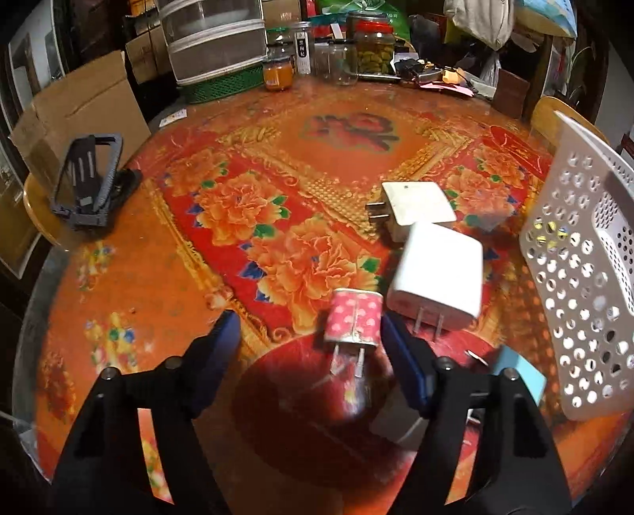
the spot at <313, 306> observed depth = 17cm
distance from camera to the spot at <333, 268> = 18cm
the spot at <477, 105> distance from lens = 41cm
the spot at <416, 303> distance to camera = 13cm
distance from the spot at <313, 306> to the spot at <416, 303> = 7cm
